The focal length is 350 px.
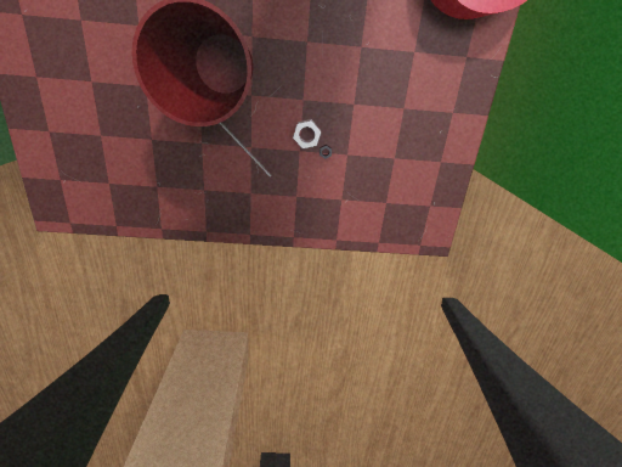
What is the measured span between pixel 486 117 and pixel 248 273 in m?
1.20

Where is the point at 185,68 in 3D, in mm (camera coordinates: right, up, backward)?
(-115, 151, -324)

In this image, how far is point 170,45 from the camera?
0.29 meters

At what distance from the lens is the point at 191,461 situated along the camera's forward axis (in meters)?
1.07

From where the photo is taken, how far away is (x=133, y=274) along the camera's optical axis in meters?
1.45

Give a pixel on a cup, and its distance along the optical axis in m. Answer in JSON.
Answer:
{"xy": [192, 61], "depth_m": 0.339}

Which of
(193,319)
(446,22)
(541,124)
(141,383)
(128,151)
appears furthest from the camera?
(141,383)

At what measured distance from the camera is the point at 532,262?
4.812 feet

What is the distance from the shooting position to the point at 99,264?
1.42 m

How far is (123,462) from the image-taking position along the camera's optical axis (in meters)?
1.98

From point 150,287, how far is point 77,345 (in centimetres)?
49.7

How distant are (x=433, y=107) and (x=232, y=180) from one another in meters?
0.23

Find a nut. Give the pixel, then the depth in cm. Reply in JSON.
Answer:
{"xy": [312, 140], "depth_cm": 37.4}

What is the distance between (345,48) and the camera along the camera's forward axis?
348mm

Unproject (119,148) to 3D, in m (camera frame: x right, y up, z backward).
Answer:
(-0.208, 0.092, -0.385)

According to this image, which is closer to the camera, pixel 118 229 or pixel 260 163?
pixel 260 163

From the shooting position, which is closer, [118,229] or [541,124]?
[118,229]

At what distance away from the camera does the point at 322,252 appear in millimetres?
1423

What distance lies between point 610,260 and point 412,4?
1652 millimetres
